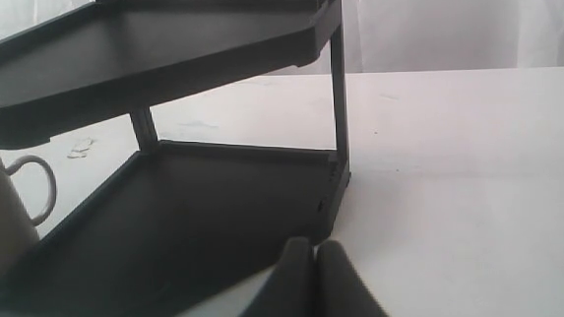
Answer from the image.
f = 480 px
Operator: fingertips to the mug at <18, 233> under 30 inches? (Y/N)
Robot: Y
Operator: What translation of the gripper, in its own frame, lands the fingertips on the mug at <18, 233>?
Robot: left by 8.9 inches, then down by 4.9 inches, then forward by 9.2 inches
